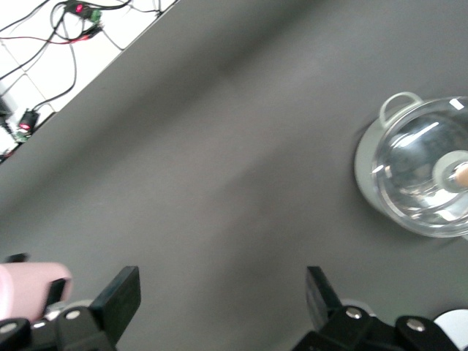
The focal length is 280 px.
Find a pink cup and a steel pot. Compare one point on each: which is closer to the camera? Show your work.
Pink cup: at (28, 289), depth ≈ 27.6 cm
Steel pot: at (368, 183), depth ≈ 53.1 cm
Depths: 27.6 < 53.1
Closer to the camera: pink cup
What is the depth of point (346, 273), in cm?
66.7
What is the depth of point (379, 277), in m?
0.657
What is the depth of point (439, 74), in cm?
57.5
